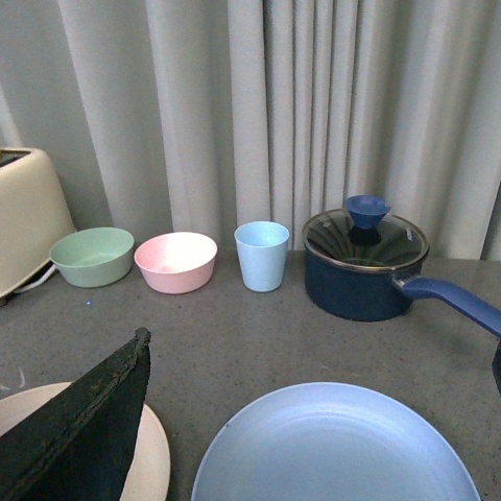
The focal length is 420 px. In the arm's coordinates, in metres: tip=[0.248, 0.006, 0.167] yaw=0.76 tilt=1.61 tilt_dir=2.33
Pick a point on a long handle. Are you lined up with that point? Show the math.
Long handle: pixel (416, 287)
Spot straight below the gripper: below the image
Error right in the image ≈ 0.138 m
Error up in the image ≈ 0.327 m
Image right, in the arm's axes = (cos(yaw), sin(yaw)) = (cos(0.76), sin(0.76)) = (0.725, 0.689)
Image up, in the arm's axes = (-sin(yaw), cos(yaw)) = (-0.689, 0.725)
Move = error right × image right + error up × image up = 0.138 × (0.725, 0.689) + 0.327 × (-0.689, 0.725) = (-0.125, 0.332) m
Goal = tip + move = (0.248, 0.006) + (-0.125, 0.332) = (0.123, 0.338) m
Distance to move = √((-0.125)² + 0.332²) = 0.355 m
Lined up (within 0.02 m)? 0.355 ≥ 0.02, so no
